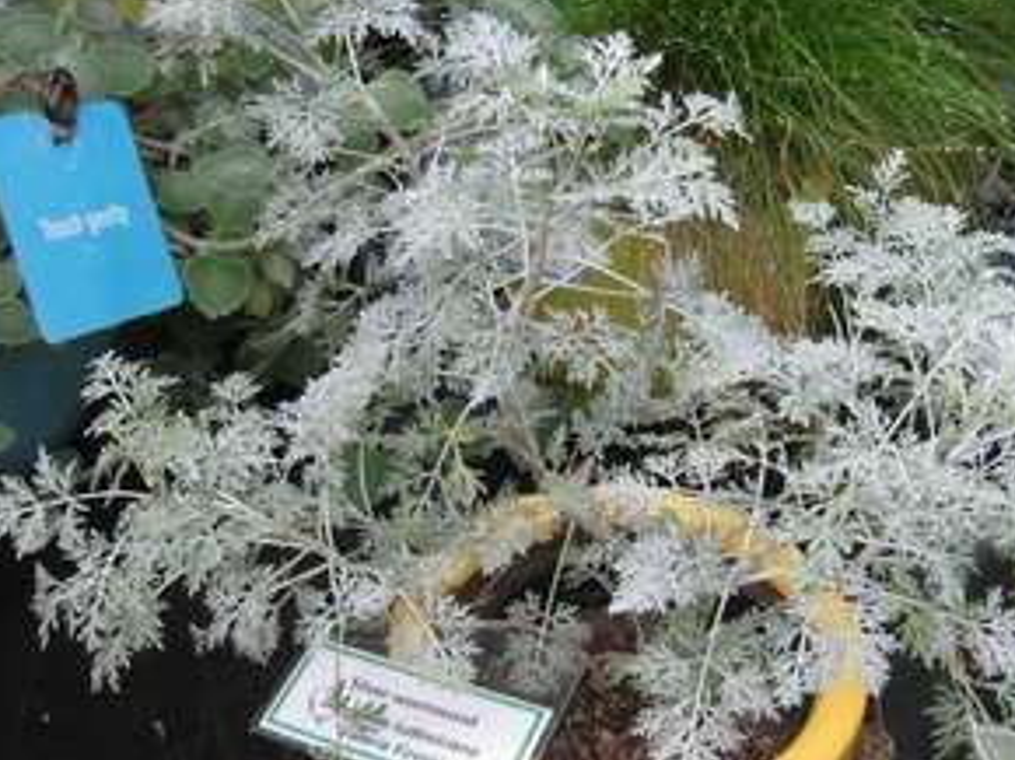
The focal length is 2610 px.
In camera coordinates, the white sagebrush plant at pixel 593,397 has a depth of 1.46 metres.
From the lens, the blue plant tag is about 1.51 metres away.
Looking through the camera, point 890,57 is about 1.76 metres away.
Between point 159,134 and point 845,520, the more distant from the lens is point 159,134.
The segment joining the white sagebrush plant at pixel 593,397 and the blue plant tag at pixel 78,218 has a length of 0.32 metres.
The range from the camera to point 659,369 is 1.43 metres.
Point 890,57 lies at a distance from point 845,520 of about 0.54 metres.
